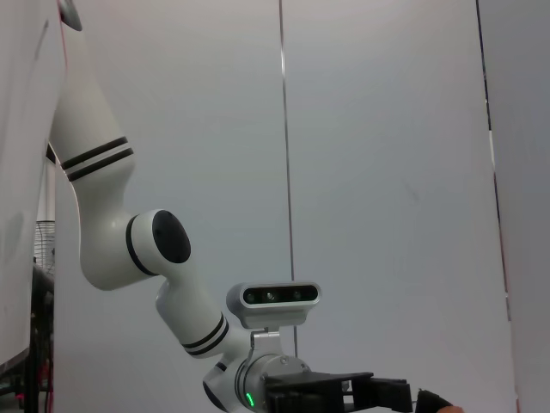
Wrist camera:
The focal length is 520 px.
What's the camera's distance to point [432, 326]? Reply in plain English. Answer: Close to 94.1 centimetres.
Along the viewing direction, how far away is point [406, 344]? Reply in plain English. Answer: Roughly 92.8 centimetres.
How far do you reckon point [213, 152] is from point [290, 120]? Reply in plain English. Answer: Just about 15.0 centimetres.
I'd like the distance from the camera to point [290, 120]. Reply in plain English. Answer: It's about 92.8 centimetres away.
How far away from the viewer does point [345, 129] sit? Reply in plain English. Answer: Approximately 94.7 centimetres.
